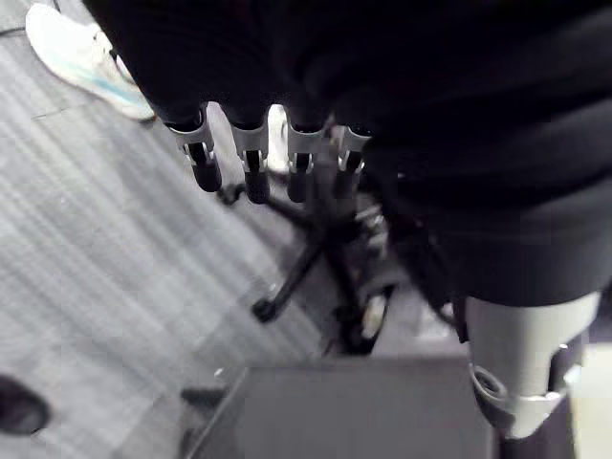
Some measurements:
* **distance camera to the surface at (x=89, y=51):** 58 cm
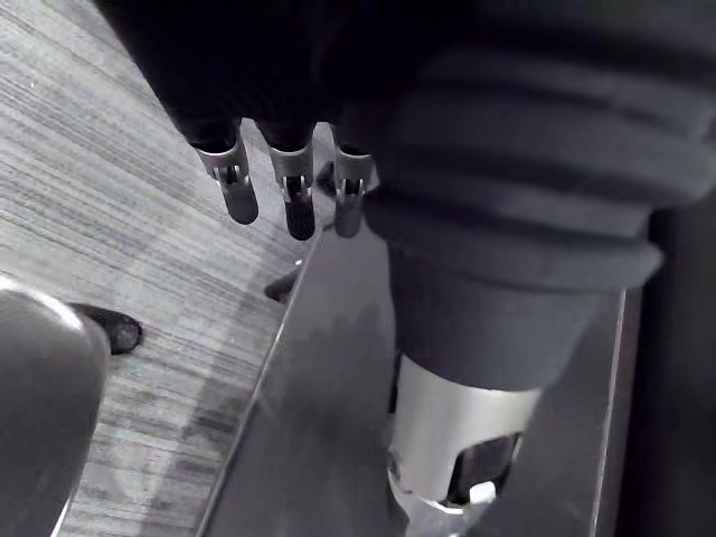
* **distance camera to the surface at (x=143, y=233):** 54 cm
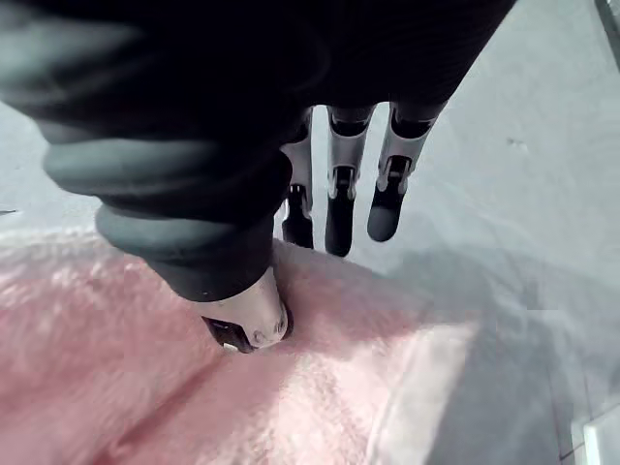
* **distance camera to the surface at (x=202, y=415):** 14 cm
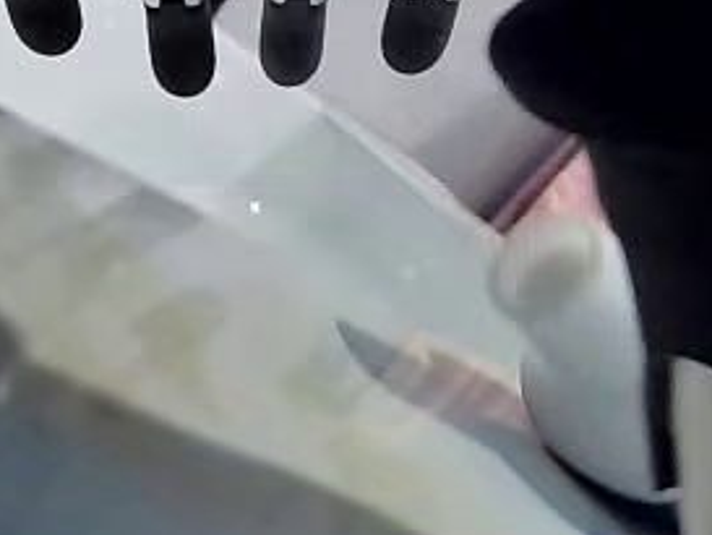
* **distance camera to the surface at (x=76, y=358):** 16 cm
